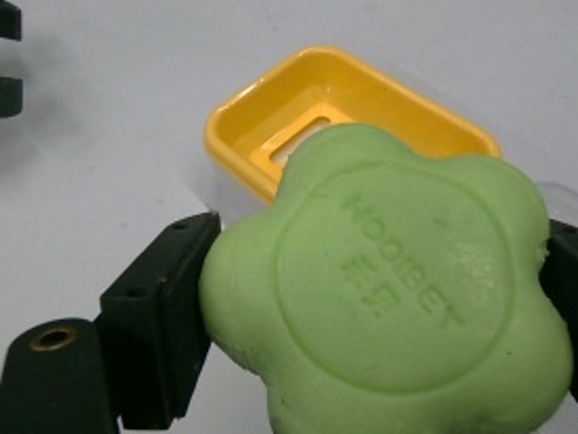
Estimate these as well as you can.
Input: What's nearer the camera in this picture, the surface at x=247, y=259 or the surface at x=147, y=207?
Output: surface at x=247, y=259
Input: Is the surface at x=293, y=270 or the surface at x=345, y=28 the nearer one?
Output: surface at x=293, y=270
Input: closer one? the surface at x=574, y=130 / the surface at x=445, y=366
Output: surface at x=445, y=366
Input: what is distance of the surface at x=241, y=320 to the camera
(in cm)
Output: 7.3
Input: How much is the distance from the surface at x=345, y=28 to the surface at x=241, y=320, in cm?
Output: 28.8
